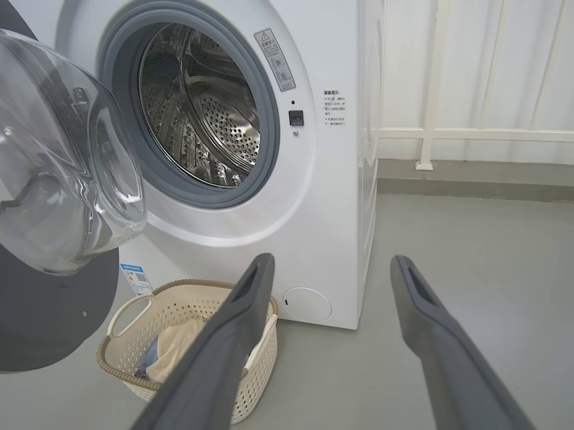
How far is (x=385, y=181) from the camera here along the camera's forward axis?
116.8cm

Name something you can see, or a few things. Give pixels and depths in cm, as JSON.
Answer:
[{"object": "basket handle", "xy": [128, 311], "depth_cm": 58.5}]

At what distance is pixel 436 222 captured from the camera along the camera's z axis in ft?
3.19

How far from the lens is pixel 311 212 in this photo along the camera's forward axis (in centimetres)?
49.0

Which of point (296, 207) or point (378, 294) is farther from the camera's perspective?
point (378, 294)

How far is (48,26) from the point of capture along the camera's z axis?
1.554 ft

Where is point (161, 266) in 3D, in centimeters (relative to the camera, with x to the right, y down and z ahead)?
(-27.8, 11.4, 69.1)

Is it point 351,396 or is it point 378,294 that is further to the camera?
point 378,294

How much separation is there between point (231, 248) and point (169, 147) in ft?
0.82

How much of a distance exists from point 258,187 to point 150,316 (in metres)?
0.34

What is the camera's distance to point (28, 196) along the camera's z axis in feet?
0.94

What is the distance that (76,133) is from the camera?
0.34 metres

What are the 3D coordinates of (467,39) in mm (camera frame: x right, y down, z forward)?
(639, -631, 968)

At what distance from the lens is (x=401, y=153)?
4.115 ft

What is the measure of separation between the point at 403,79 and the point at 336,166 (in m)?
0.88

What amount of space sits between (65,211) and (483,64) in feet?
4.17

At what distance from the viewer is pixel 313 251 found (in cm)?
53.0

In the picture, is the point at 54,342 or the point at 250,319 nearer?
the point at 250,319
